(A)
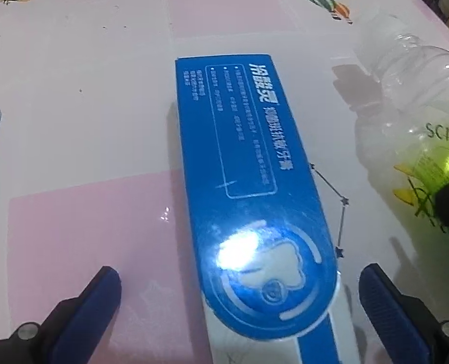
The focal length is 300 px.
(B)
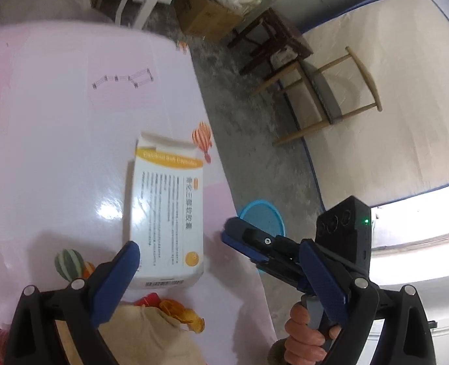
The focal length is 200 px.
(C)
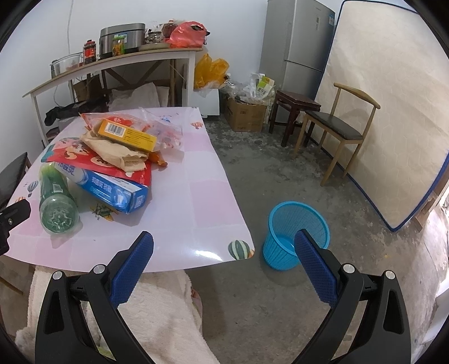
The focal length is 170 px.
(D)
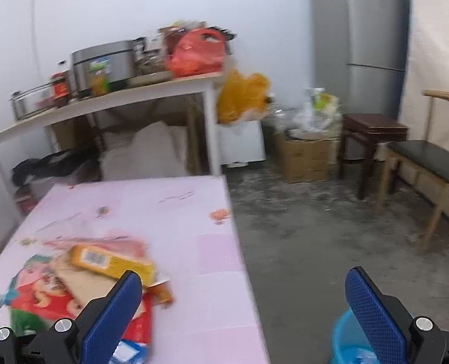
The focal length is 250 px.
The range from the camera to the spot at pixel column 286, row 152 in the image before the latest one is 138.7 centimeters.
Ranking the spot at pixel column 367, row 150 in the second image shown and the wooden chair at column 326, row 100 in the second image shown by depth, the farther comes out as the spot at pixel column 367, row 150 in the second image shown.
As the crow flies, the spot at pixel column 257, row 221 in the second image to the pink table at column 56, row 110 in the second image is 74.6 centimeters.
